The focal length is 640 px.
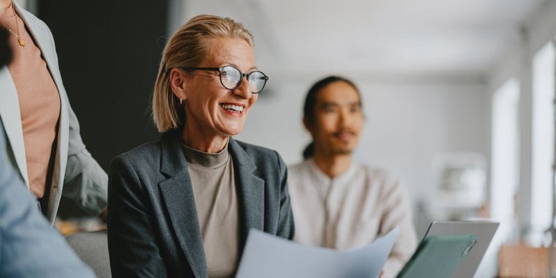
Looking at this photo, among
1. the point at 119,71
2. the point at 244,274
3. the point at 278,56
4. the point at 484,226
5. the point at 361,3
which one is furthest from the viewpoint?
the point at 278,56

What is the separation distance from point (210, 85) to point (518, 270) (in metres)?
3.60

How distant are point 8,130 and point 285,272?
0.65 m

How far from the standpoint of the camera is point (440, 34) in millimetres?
9164

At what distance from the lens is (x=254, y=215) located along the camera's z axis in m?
1.45

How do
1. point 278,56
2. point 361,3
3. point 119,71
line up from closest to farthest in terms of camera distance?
point 119,71, point 361,3, point 278,56

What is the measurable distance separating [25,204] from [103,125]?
377cm

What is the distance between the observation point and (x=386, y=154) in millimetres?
13305

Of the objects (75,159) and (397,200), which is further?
(397,200)

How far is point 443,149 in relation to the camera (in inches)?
520

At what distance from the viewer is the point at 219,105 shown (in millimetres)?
1416

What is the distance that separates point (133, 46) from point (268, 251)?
3.51 m

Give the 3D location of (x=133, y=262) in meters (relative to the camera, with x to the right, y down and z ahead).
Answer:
(-0.30, 0.25, 1.32)

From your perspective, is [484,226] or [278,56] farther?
[278,56]

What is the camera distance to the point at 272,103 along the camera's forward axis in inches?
538

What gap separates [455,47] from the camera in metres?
10.1

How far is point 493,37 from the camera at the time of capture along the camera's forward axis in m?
9.29

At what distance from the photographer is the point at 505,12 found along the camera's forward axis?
25.9 feet

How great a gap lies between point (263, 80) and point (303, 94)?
39.5 feet

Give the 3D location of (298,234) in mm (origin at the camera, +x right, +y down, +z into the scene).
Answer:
(71, 330, 2227)

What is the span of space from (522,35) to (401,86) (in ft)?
15.7

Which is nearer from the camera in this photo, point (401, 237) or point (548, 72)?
point (401, 237)

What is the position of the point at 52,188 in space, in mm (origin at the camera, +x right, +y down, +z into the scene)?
(-539, 119, 1540)
